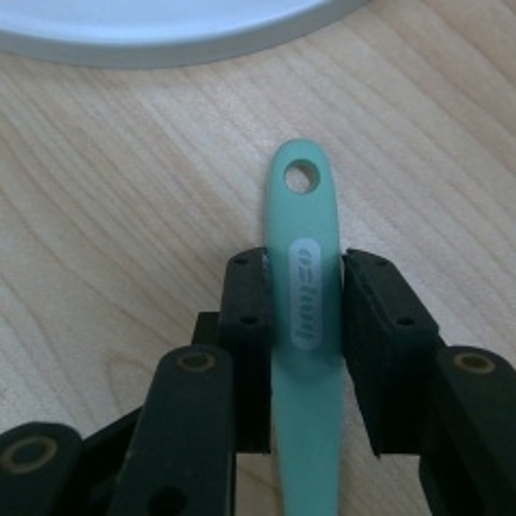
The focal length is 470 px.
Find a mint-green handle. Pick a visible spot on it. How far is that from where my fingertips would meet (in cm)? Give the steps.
Where the fingertips would meet: pixel (302, 285), depth ≈ 11.2 cm
Mint-green handle: pixel (302, 226), depth ≈ 9.0 cm
Forward = object depth − fingertip depth = 9.0 − 11.2 = -2.2 cm
Right of the fingertips ≈ -0.2 cm
Down from the fingertips ≈ -1.2 cm
Total distance = √(forward² + right² + down²) = √((-2.2)² + (-0.2)² + (-1.2)²) = 2.5 cm
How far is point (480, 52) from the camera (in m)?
0.113
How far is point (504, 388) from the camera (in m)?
0.063
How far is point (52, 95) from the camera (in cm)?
10.6
